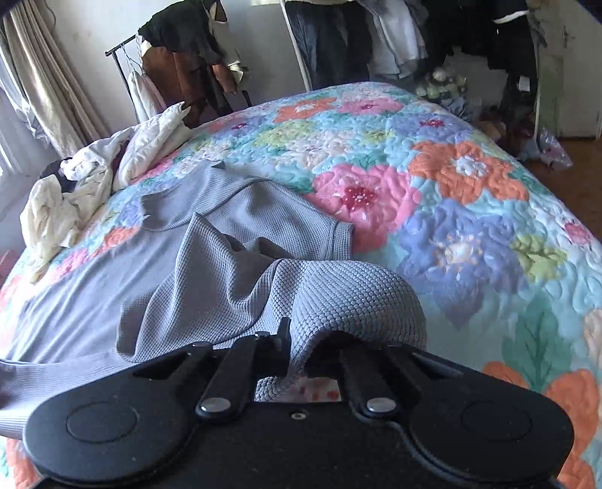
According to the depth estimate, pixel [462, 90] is 43.1 inches from the camera.
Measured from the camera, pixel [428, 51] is 36.0 inches away.
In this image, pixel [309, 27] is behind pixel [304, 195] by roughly 18.2 inches.
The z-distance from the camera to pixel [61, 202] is 22.1 inches.
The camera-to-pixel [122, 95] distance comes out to 45.3 inches.
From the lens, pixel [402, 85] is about 41.3 inches away.
